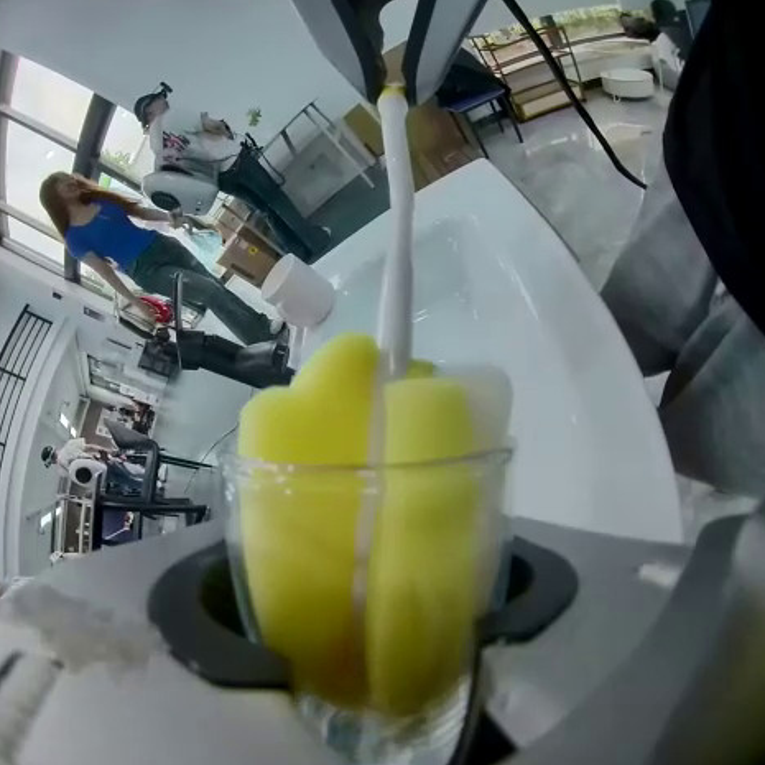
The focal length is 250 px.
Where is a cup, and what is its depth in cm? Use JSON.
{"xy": [300, 295], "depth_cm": 33.5}
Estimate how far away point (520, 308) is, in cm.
21.2
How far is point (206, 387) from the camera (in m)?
2.307
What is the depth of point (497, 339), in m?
0.221
